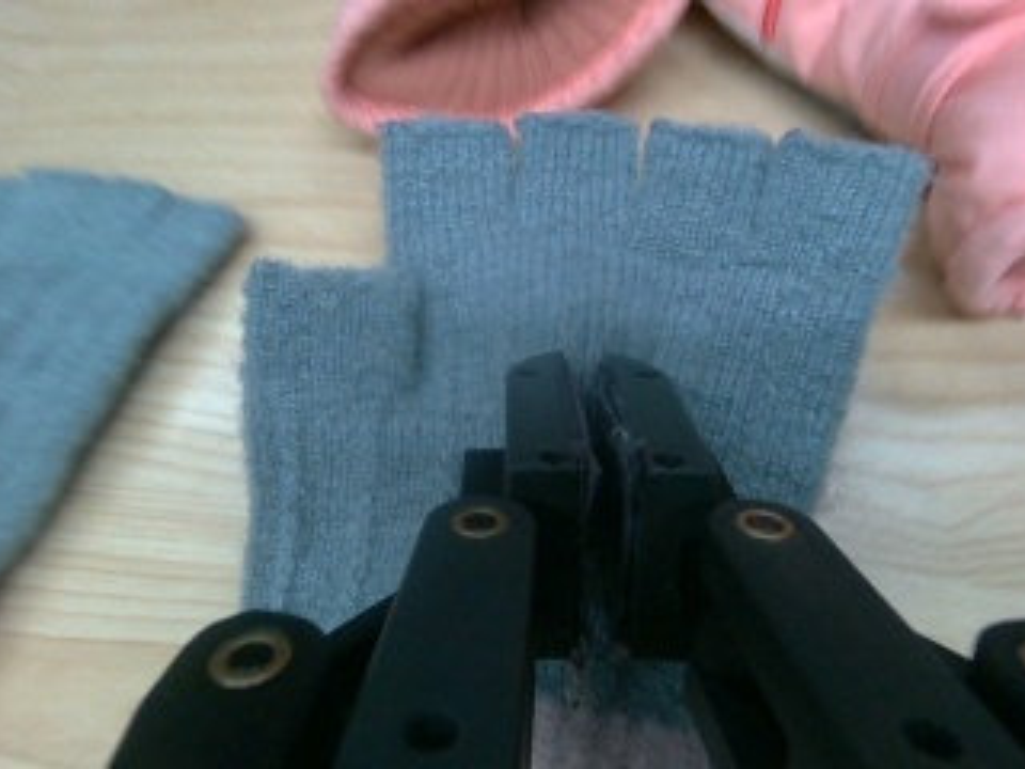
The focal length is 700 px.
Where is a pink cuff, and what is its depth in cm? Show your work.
Location: (491, 59)
Opposite edges: (328, 65), (639, 65)
Size in the image = 639 − 328 = 311 px
Actual size ≈ 7.8 cm
Distance from the camera = focal length × actual size ÷ size in the image = 700 × 7.8 ÷ 311 = 17.6 cm
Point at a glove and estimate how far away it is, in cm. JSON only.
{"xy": [699, 257], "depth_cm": 10.5}
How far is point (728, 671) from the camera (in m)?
0.067
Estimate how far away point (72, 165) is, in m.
0.204
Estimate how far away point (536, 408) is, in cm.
8.4
